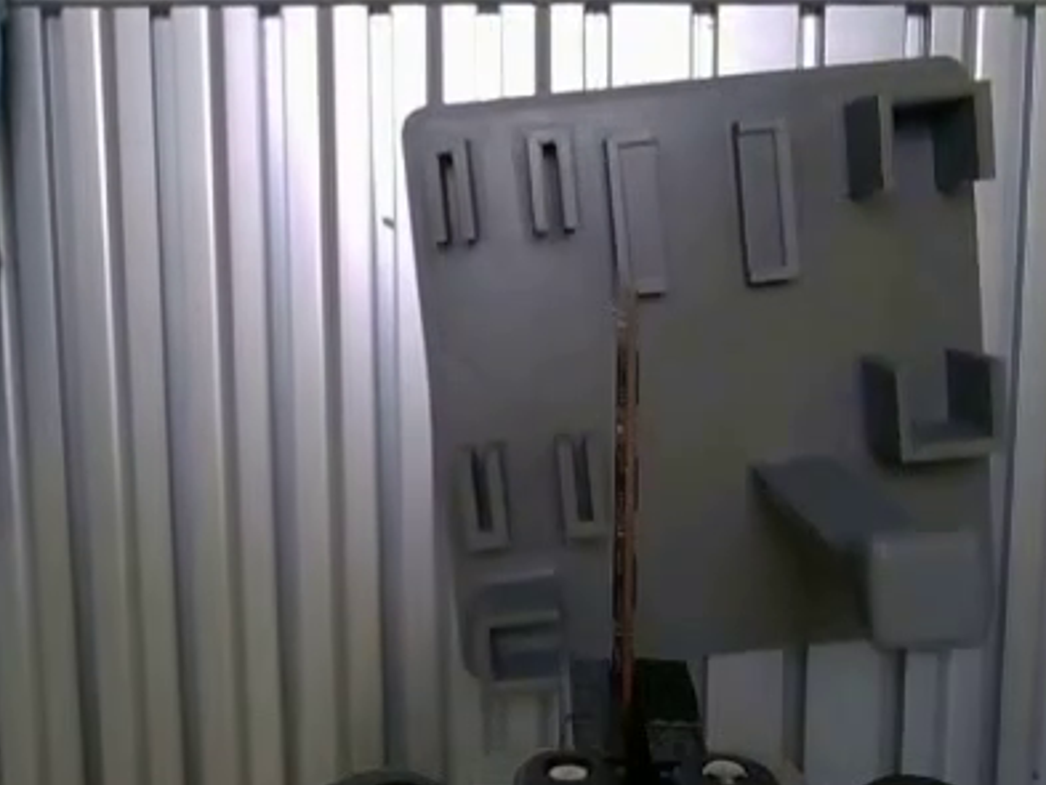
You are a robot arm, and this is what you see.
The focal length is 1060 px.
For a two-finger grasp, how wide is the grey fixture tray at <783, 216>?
The real-world width of the grey fixture tray at <783, 216> is close to 20.5 centimeters.
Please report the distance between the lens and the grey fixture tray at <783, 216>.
The depth of the grey fixture tray at <783, 216> is 37.4 centimeters.
